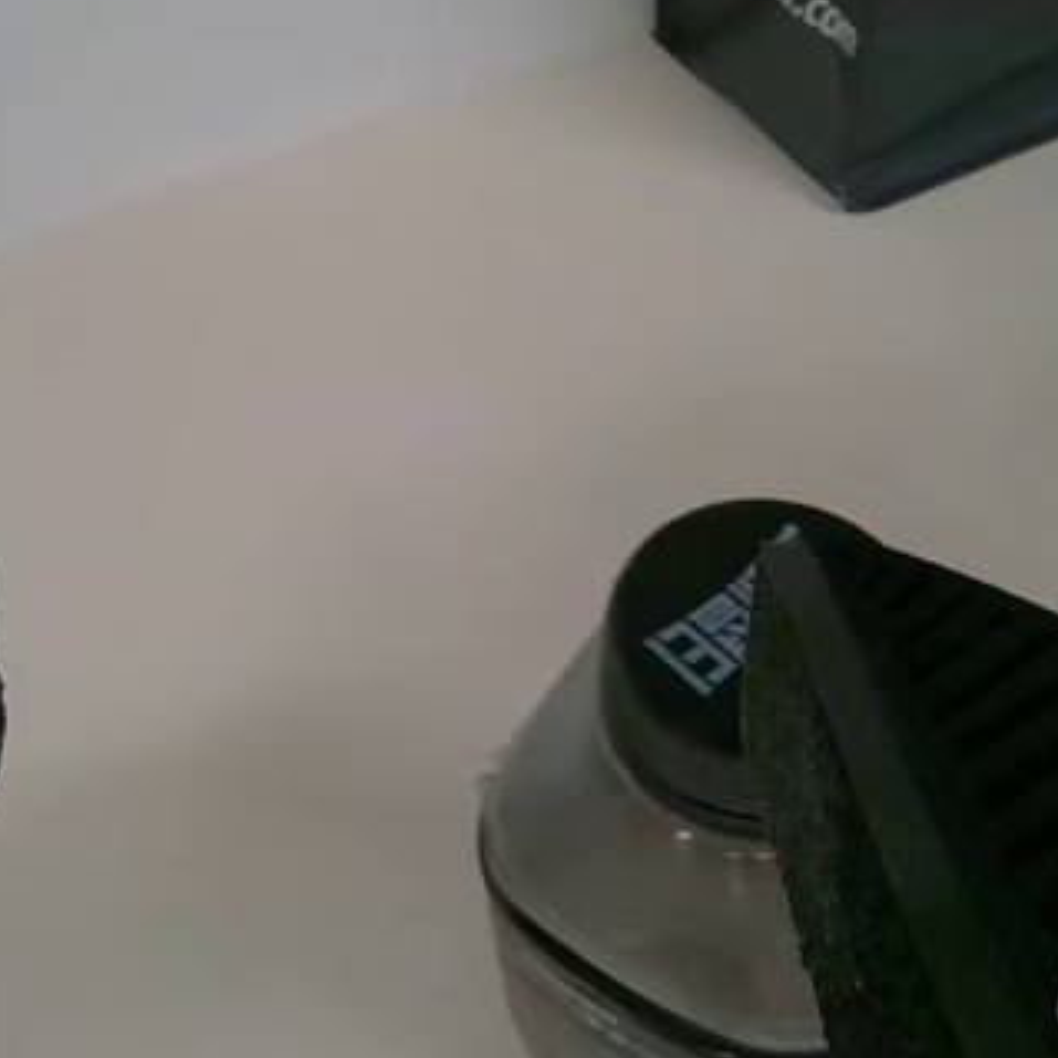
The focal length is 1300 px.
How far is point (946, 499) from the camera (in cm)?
36.7
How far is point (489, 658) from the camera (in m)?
0.344
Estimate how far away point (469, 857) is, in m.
0.310
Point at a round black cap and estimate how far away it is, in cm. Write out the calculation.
Location: (681, 595)
Edges: (658, 796), (757, 501)
Size in pixels = √((757 - 658)² + (796 - 501)²) = 311 px
Actual size ≈ 3.8 cm
Depth = focal length · actual size / size in pixels = 1300 · 3.8 / 311 = 15.9 cm
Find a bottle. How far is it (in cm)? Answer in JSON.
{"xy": [645, 940], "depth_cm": 16.9}
